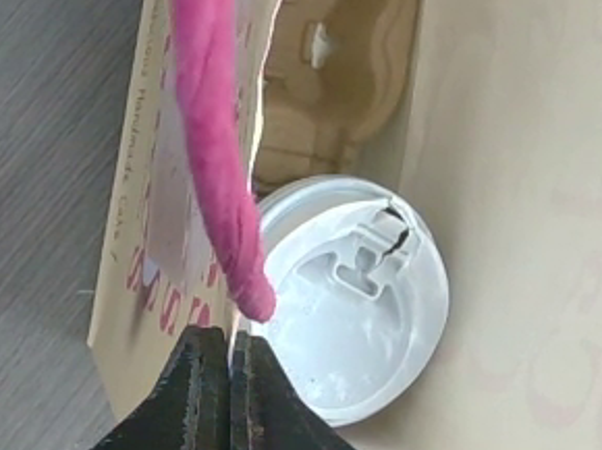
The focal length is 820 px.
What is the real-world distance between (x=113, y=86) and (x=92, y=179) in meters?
0.04

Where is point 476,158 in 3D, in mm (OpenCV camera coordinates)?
(66, -25, 316)

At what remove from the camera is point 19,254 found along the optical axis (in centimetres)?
36.3

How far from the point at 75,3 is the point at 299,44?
103 millimetres

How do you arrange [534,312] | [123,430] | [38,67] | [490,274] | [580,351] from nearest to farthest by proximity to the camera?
[123,430] → [580,351] → [534,312] → [490,274] → [38,67]

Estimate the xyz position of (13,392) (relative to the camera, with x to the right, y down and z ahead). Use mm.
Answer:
(-134, 78, 369)

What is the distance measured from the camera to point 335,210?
26.2cm

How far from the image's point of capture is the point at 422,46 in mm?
371

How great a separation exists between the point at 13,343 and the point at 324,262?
169 mm

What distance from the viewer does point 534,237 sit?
0.912 ft

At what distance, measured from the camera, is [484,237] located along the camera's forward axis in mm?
305

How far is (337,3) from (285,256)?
165 mm

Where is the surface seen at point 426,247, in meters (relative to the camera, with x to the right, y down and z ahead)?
(0.044, 0.008, 0.290)

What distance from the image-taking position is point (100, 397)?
38.2 cm

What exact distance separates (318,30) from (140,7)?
0.270 feet

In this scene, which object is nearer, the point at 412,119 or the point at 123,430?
the point at 123,430

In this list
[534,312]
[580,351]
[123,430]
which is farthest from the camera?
[534,312]

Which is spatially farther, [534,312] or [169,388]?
[534,312]

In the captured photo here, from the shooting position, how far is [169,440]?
90mm

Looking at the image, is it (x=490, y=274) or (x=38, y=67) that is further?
(x=38, y=67)

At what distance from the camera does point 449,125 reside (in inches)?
13.29

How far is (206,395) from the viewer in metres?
0.11
